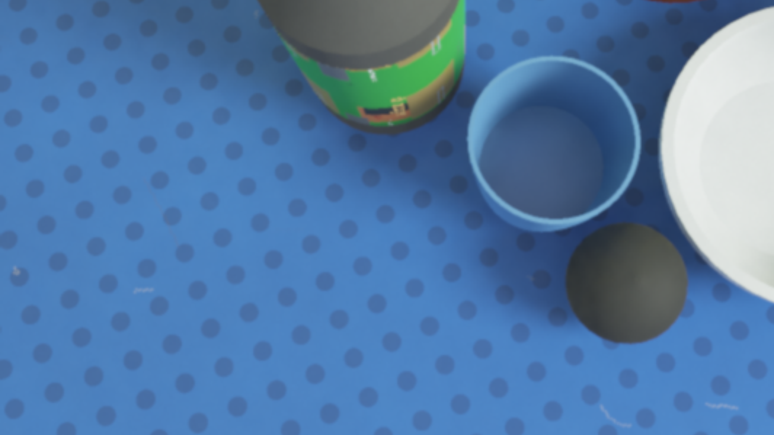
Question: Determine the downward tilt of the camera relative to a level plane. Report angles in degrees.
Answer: 81

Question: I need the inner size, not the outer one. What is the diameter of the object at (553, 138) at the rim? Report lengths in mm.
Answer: 53

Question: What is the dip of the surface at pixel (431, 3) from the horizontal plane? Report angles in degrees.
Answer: 58

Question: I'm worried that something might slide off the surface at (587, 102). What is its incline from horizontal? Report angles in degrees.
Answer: 86

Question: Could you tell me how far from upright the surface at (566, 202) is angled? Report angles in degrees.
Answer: 90

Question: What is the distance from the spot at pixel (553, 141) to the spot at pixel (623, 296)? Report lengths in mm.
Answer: 71

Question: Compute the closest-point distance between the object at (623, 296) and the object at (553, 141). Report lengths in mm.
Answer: 5

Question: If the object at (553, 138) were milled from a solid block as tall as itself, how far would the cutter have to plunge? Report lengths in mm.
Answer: 46

